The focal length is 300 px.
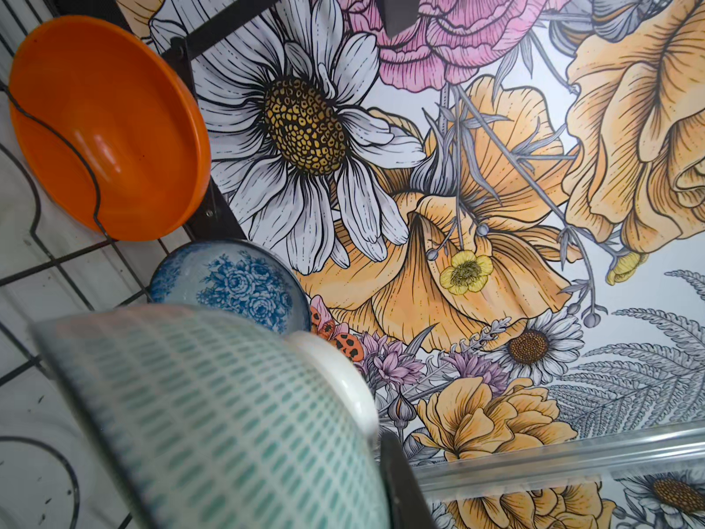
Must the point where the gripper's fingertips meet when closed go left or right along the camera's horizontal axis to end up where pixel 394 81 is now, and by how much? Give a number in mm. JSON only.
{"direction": "right", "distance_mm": 43}

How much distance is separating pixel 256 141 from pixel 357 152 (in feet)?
0.391

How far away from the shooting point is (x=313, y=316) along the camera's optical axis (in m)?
0.437

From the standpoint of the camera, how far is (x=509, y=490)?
46.3 centimetres

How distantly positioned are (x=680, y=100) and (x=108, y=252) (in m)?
0.510

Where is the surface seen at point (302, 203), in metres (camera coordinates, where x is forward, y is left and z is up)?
(0.374, 0.061, 0.069)

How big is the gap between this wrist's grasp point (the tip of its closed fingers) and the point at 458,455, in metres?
0.521

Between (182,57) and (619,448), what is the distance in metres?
0.696

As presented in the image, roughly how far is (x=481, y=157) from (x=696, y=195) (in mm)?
233

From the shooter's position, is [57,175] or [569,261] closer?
[57,175]

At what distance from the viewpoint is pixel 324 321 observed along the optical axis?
436 millimetres

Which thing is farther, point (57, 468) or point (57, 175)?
point (57, 175)

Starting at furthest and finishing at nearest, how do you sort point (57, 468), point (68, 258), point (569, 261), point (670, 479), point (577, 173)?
point (670, 479) → point (569, 261) → point (577, 173) → point (68, 258) → point (57, 468)

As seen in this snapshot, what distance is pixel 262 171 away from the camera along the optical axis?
1.203 feet

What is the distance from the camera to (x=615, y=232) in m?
0.339

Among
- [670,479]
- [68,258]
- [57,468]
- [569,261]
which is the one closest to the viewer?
[57,468]

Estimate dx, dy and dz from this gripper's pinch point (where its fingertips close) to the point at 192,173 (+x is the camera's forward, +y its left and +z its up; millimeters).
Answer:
(95, 99, 107)

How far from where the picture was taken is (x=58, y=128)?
0.190 m

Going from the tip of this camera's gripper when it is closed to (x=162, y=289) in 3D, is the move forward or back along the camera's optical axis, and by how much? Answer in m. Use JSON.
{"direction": "forward", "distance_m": 0.128}

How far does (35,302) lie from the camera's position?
0.161m

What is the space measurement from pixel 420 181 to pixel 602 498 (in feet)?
1.651

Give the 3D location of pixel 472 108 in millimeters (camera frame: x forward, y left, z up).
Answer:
(313, -125, 150)

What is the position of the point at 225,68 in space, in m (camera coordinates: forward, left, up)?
(0.332, 0.136, 0.196)

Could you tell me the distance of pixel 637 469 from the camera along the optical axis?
1.365 feet

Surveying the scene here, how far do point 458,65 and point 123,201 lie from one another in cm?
31.3

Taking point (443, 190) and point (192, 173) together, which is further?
point (443, 190)

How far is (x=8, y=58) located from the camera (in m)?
0.188
